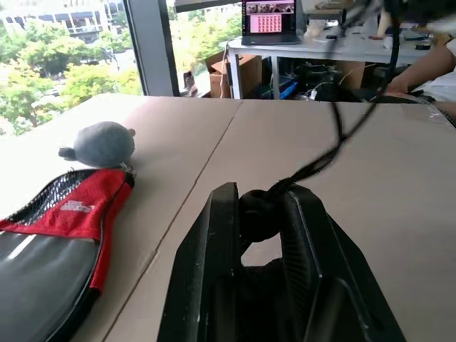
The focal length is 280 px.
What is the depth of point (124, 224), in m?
0.303
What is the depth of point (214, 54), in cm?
105.9
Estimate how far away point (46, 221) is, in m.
0.280
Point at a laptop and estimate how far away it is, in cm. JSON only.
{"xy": [268, 19], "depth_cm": 104.3}
